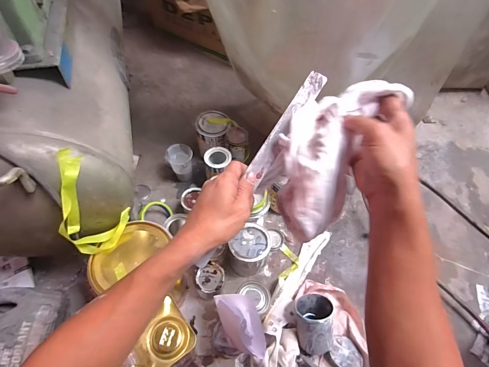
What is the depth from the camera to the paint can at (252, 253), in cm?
74.9
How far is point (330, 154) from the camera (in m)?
0.32
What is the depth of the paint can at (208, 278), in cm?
72.5
